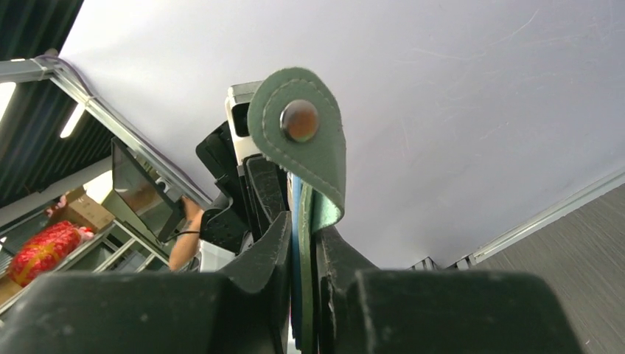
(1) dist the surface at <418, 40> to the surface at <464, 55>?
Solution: About 0.088 m
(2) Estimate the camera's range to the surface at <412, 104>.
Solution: About 0.619 m
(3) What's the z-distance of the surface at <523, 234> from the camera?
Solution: About 0.616 m
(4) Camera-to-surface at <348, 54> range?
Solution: About 0.597 m
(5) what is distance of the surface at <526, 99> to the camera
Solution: About 0.582 m
